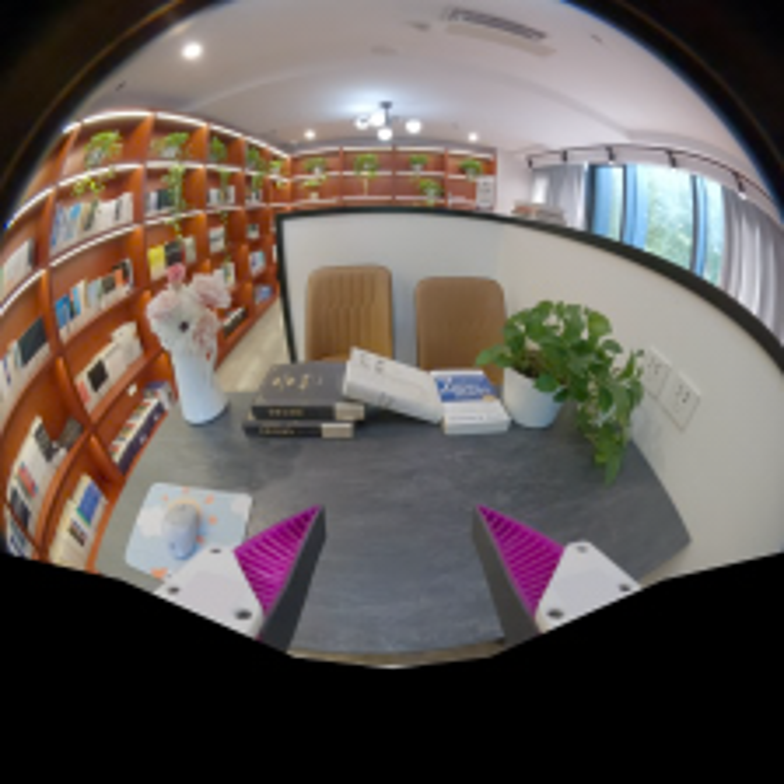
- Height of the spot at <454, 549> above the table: 0 mm
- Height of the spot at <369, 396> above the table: 76 mm
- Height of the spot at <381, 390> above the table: 86 mm
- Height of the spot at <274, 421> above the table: 32 mm
